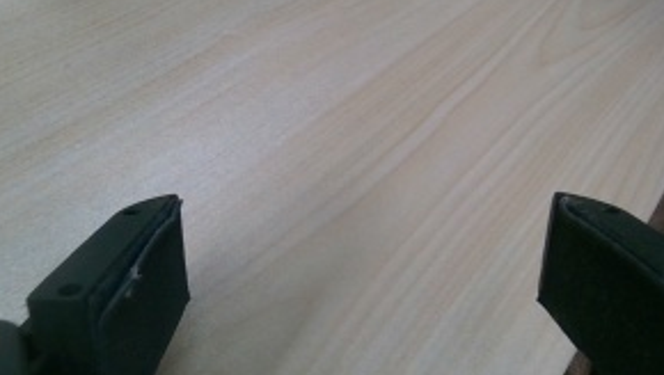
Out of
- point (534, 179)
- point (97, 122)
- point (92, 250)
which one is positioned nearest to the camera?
point (92, 250)

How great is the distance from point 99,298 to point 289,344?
0.07 m

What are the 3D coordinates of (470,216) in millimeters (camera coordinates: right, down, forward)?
(45, 9, 164)

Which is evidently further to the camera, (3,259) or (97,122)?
(97,122)

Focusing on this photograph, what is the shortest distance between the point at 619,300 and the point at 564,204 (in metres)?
0.02

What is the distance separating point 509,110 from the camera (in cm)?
19.1

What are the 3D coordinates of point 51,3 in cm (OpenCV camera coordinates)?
(-8.0, -5.3, 13.9)

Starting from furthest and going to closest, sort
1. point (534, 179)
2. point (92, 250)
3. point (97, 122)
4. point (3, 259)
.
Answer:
point (534, 179) → point (97, 122) → point (3, 259) → point (92, 250)

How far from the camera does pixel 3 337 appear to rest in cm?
5.9

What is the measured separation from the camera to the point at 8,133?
12.1 cm

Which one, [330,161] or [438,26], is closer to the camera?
[330,161]

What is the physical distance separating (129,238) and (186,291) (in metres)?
0.03

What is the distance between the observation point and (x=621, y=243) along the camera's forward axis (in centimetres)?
7.8

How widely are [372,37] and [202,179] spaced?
0.08 metres

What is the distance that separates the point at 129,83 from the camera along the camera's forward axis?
0.453 ft

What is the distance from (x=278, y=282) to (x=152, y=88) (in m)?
0.07

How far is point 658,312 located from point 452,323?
0.08 m

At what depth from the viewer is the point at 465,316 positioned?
0.487 feet

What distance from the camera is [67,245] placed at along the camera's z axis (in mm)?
116

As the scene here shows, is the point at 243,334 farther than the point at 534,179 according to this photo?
No

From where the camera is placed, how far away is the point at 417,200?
159mm

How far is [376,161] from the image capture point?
15.9 cm

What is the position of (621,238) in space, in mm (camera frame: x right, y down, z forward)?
(45, 8, 79)
